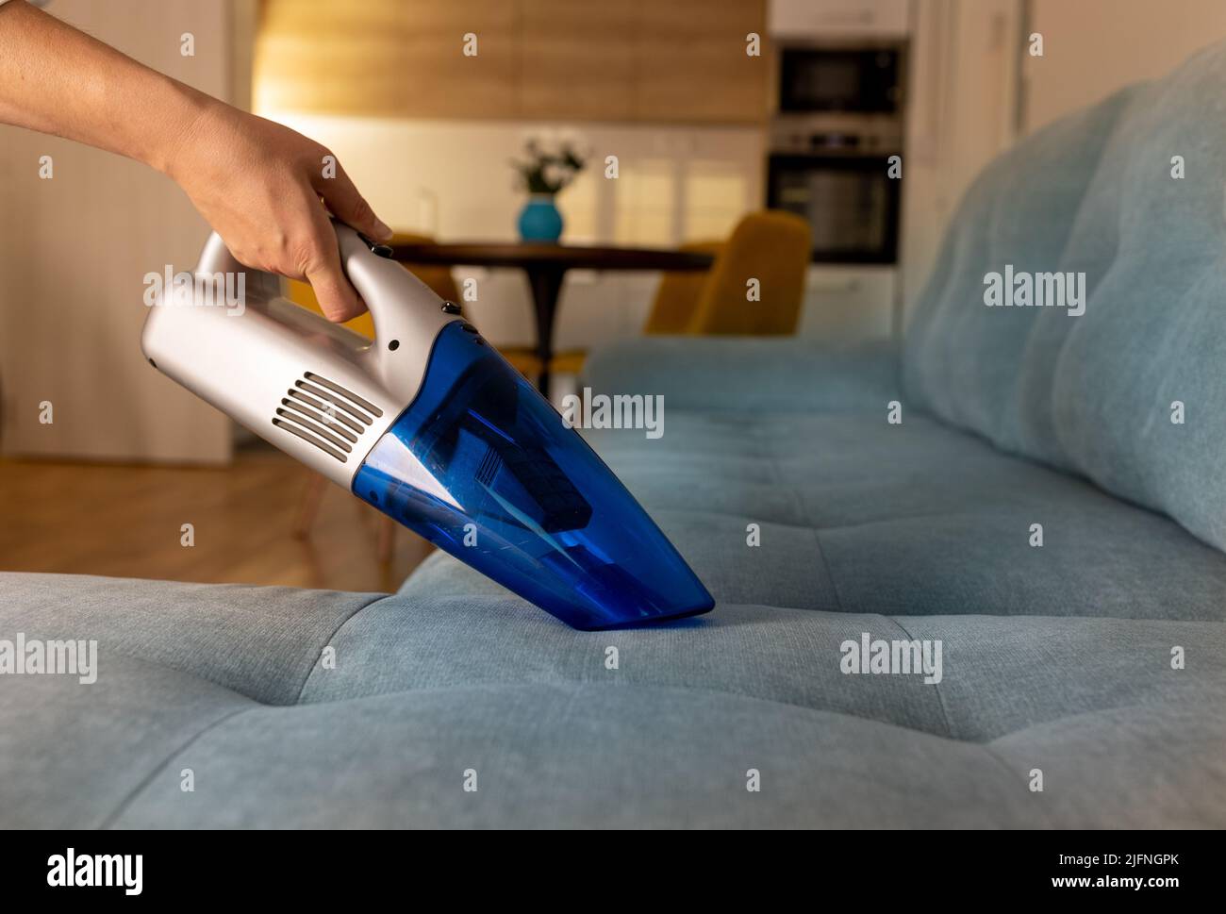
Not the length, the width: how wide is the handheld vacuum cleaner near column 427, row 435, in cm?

A gripper closing on the handheld vacuum cleaner near column 427, row 435 needs an opening of about 11.7 cm.

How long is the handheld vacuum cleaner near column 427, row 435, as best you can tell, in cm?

The longest visible dimension of the handheld vacuum cleaner near column 427, row 435 is 38.0 cm.

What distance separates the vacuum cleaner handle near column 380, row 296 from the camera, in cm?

The depth of the vacuum cleaner handle near column 380, row 296 is 108.2 cm.

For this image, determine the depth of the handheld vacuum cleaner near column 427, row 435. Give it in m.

The estimated depth of the handheld vacuum cleaner near column 427, row 435 from the camera is 1.055 m.

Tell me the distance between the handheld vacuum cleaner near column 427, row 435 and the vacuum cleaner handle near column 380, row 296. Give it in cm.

As the crow flies, the handheld vacuum cleaner near column 427, row 435 to the vacuum cleaner handle near column 380, row 296 is 9.5 cm.

